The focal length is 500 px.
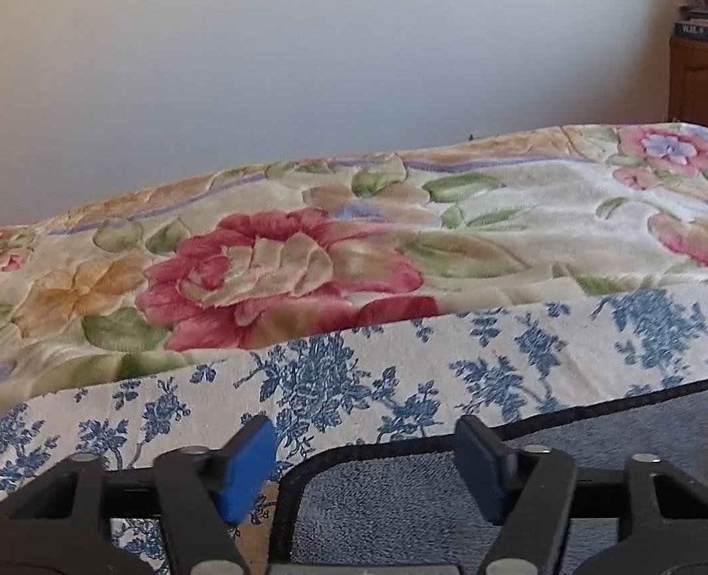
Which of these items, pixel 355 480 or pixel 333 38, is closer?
pixel 355 480

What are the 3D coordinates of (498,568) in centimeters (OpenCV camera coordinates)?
(2.0, 3.8, 5.8)

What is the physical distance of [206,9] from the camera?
1139mm

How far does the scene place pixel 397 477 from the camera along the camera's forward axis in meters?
0.194

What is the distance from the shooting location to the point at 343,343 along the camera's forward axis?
29.2 cm

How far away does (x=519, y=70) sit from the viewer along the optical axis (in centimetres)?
129.7

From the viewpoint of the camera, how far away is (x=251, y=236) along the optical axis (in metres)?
0.504

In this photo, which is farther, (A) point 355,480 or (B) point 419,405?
(B) point 419,405

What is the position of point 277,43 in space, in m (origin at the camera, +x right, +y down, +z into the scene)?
(-0.205, -0.650, 1.210)

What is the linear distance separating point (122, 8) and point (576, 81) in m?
1.323

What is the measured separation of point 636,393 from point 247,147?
4.187 feet

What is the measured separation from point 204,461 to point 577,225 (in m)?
0.453

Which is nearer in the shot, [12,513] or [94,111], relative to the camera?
[12,513]

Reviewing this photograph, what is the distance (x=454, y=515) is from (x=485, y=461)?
84 mm

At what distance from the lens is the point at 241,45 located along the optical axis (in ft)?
3.936

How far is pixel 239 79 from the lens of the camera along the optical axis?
1.245 meters

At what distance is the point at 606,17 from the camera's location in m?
1.220

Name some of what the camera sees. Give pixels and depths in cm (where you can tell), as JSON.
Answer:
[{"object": "grey towel", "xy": [665, 450]}, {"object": "bed", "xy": [296, 248], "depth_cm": 47.1}]
